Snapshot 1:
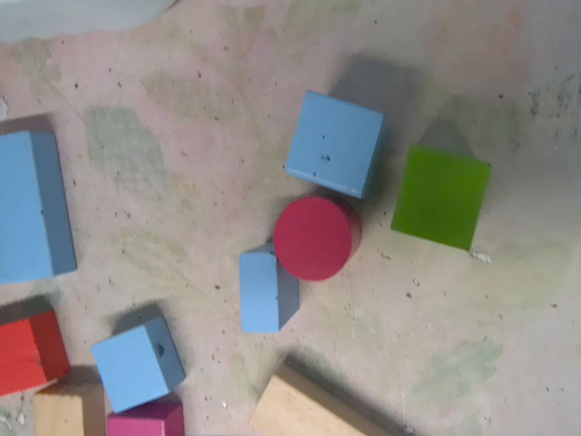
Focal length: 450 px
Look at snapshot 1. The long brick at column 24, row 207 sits 196 millimeters from the camera.
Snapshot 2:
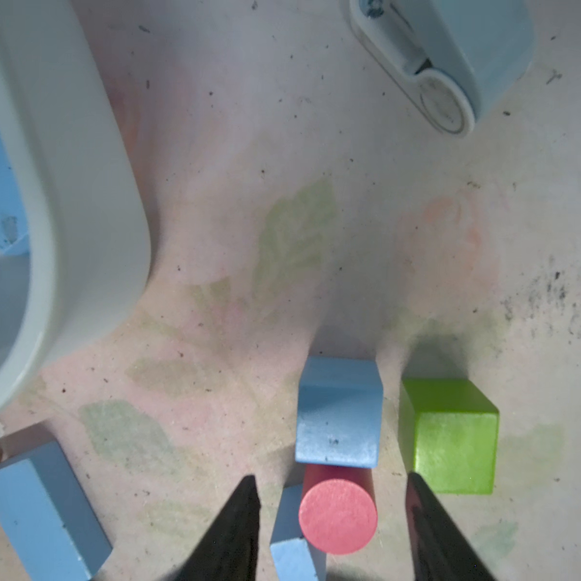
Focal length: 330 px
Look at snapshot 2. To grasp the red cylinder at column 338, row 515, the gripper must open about 29 millimeters.
